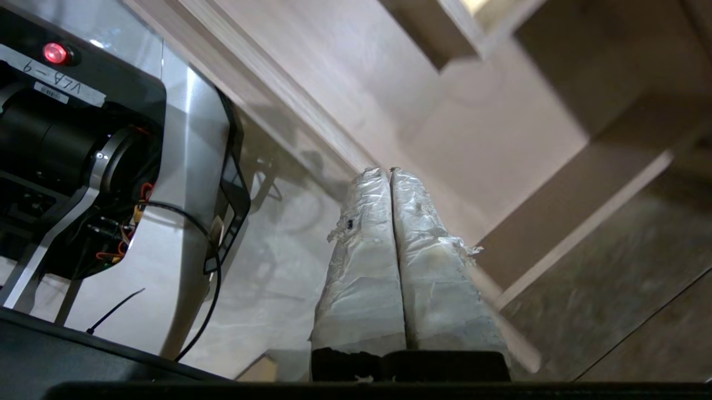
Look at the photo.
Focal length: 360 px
Query: Estimate how far from the lens the spot at pixel (472, 110) is. Answer in centimeters.
Result: 47.6 centimeters
Query: Can you tell how far the spot at pixel (683, 286) is from the camera, in centimeters?
Result: 42.2 centimeters
Query: Give me the range from the camera to the spot at pixel (533, 93). Answer in centimeters.
Result: 47.4 centimeters
Query: What is the distance between the camera and the spot at pixel (488, 146), in centimeters?
Result: 49.2 centimeters
Query: How far is the spot at pixel (295, 363) from where the picture was taken, in centimeters?
Result: 89.9 centimeters
Query: Can you tell how far the spot at pixel (489, 110) is from the camera, in centimeters?
Result: 47.6 centimeters
